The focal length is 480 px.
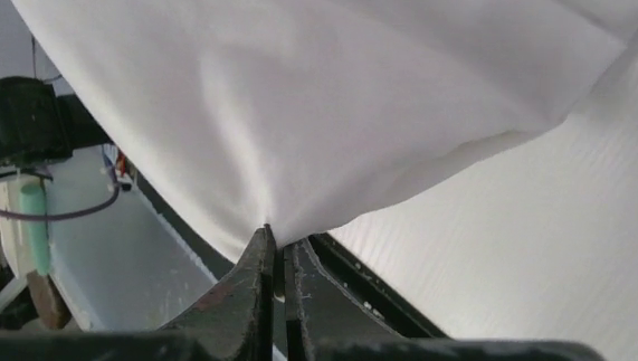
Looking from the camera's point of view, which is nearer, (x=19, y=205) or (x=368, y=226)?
(x=368, y=226)

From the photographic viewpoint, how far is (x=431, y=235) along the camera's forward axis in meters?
0.290

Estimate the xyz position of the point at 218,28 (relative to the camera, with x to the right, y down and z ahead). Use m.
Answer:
(-0.036, -0.054, 0.168)

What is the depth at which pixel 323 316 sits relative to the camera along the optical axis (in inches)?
3.22

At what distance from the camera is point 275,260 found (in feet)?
0.394

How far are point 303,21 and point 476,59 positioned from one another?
0.080 metres

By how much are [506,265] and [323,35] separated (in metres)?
0.163

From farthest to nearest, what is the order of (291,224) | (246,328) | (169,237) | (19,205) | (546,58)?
(19,205) → (169,237) → (546,58) → (291,224) → (246,328)

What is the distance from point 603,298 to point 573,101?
94 mm

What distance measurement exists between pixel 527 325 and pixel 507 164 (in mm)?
87

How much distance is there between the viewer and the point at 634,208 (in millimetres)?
213

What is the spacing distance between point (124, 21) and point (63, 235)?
809 mm

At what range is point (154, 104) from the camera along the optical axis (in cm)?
16.3

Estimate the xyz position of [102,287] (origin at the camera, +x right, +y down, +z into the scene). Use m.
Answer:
(-0.349, 0.173, 0.762)

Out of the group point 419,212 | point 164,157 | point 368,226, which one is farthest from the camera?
point 368,226

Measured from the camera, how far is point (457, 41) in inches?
8.27

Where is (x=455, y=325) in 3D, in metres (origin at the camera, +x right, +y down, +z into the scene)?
(0.081, 0.087, 0.295)

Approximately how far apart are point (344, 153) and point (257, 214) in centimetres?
3.4

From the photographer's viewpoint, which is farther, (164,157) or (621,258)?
(621,258)

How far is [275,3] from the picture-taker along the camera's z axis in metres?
0.175

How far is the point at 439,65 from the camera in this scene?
0.621 ft

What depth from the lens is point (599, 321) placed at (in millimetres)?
234

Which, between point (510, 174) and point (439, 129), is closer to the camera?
point (439, 129)
